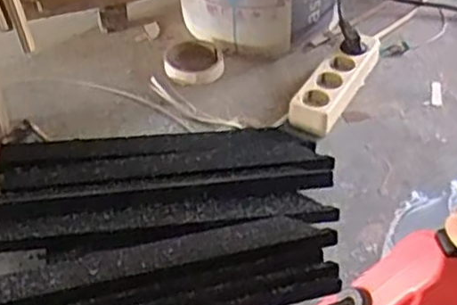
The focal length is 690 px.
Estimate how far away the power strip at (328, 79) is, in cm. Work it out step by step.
Edge pixels: (368, 35), (300, 129)
True size ~ 16.4 cm
Size in the image = sqrt((368 - 300)**2 + (129 - 35)**2) = 116 px
Depth = focal length * true size / size in the image = 690 * 16.4 / 116 = 97.6 cm
